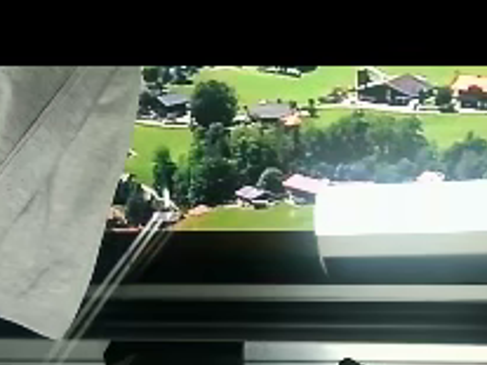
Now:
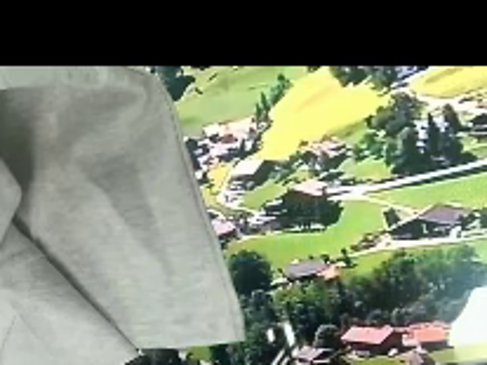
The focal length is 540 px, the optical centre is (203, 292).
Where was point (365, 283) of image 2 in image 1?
[320, 136]
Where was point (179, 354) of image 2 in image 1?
[122, 174]
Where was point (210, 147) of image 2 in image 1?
out of view
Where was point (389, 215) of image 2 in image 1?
[361, 74]
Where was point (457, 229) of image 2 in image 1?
[415, 101]
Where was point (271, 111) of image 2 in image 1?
out of view
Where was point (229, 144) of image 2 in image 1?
out of view
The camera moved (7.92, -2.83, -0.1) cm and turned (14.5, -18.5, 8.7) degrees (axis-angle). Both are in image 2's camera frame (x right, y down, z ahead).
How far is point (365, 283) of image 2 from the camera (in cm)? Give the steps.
In image 1: (320, 136)
Lens distortion: small
Without the rotation = (320, 136) rotated by (-14.5, 18.5, -8.7) degrees = (495, 236)
Disparity in x = 495 - 365 = 130 px
Pixels from centre = 495 - 203 = 292 px
Depth = (focal length * move right - pixels from centre * move ahead) / disparity = (540 * 7.92 - 292 * (-0.1)) / 130 = (4276.8 - (-29.2)) / 130 = 4306 / 130 = 33.1 cm
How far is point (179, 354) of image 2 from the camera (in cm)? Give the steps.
In image 1: (122, 174)
Lens distortion: small
Without the rotation = (122, 174) rotated by (-14.5, 18.5, -8.7) degrees = (292, 313)
Disparity in x = 292 - 179 = 113 px
Pixels from centre = 292 - 203 = 89 px
Depth = (focal length * move right - pixels from centre * move ahead) / disparity = (540 * 7.92 - 89 * (-0.1)) / 113 = (4276.8 - (-8.9)) / 113 = 4285.7 / 113 = 37.9 cm
